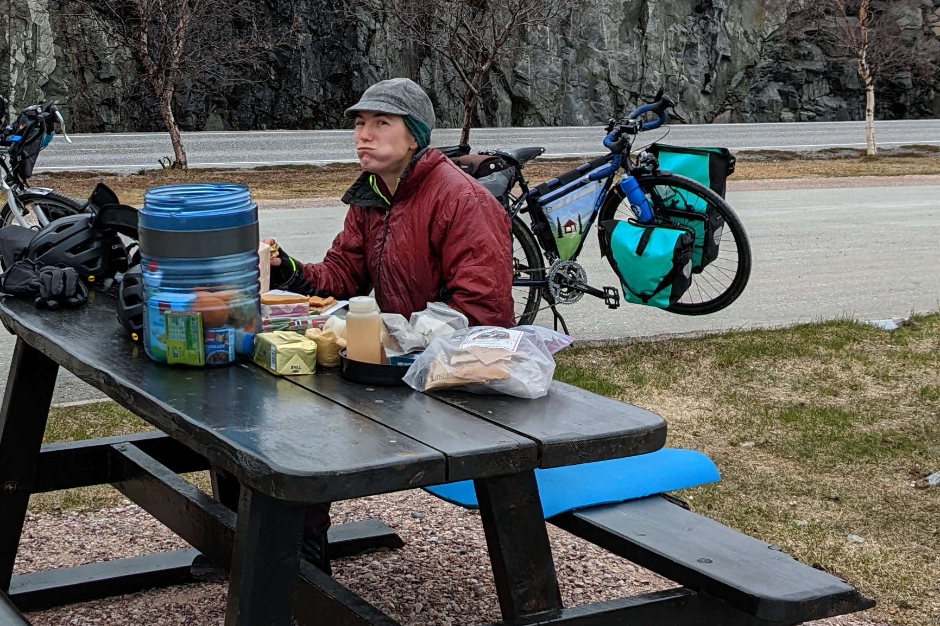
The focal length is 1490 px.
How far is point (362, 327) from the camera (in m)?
3.486
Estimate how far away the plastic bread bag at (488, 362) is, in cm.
341.2
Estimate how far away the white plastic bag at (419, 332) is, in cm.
356.6
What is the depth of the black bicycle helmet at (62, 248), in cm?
441.8
